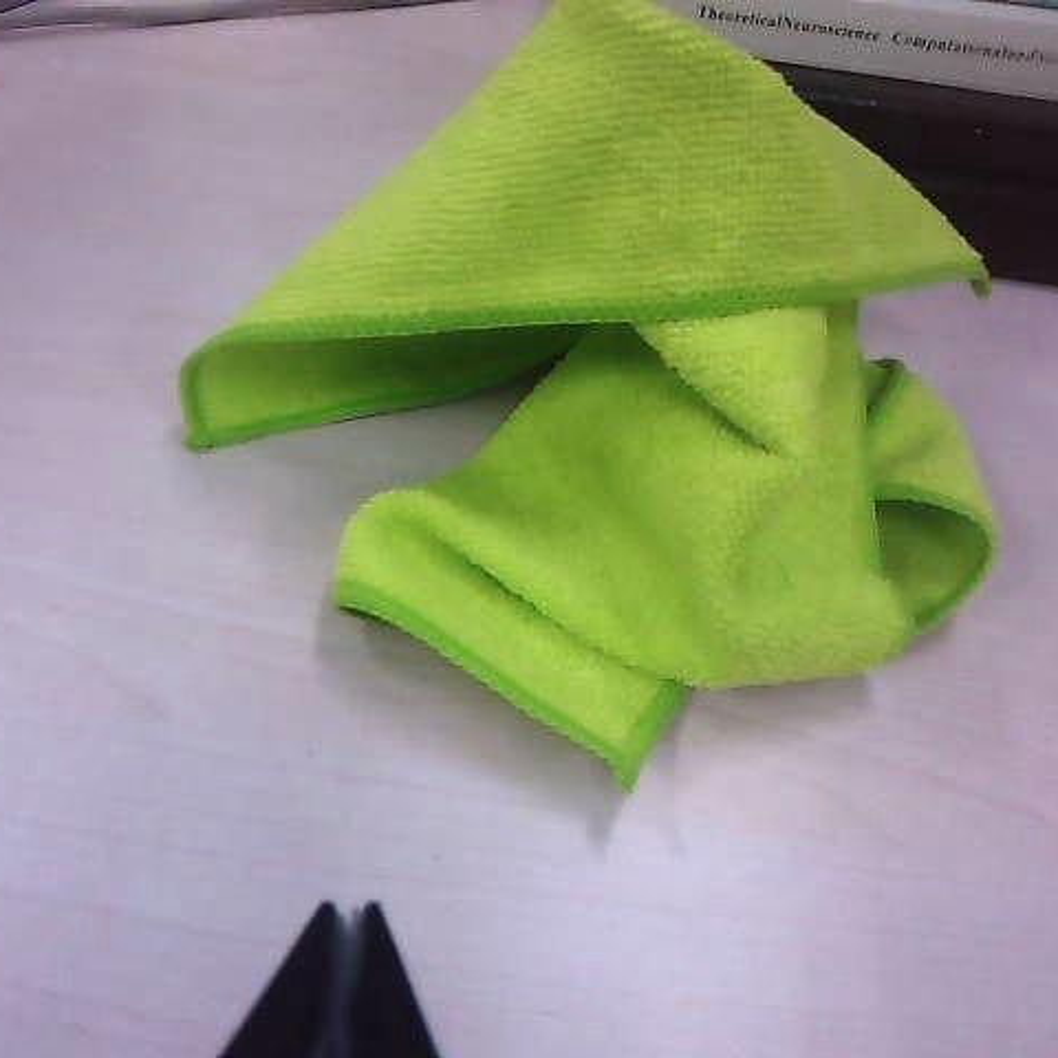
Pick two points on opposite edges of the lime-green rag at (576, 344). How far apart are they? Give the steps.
Physical span ≈ 14.4 cm
Edges: (405, 166), (880, 660)
Apparent span = √((880 − 405)² + (660 − 166)²) = 685 px
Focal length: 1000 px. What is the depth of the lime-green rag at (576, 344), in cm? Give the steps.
Distance = focal length × physical span / apparent span = 1000 × 14.4 / 685 = 21.0 cm
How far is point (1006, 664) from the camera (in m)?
0.230
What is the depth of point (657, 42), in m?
0.185
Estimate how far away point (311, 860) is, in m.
0.192
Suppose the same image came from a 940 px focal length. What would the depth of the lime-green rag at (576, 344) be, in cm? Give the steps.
Distance = focal length × physical span / apparent span = 940 × 14.4 / 685 = 19.8 cm
